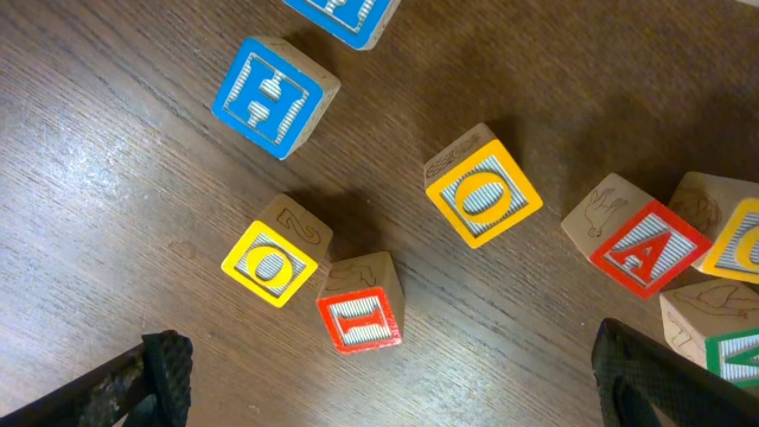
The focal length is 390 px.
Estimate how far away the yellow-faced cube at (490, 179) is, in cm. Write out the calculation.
Actual size ≈ 3.0 cm
Endpoints: (444, 214), (515, 161)
Apparent size = √((515 - 444)² + (214 - 161)²) = 89 px
Distance = focal length × actual size / apparent size = 390 × 3.0 / 89 = 13.1 cm
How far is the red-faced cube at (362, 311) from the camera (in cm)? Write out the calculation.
Actual size ≈ 4.1 cm
Endpoints: (351, 258), (371, 349)
Apparent size = √((371 - 351)² + (349 - 258)²) = 93 px
Distance = focal length × actual size / apparent size = 390 × 4.1 / 93 = 17.2 cm
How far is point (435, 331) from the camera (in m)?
0.196
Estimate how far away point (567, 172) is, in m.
0.158
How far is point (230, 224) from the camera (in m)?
0.182
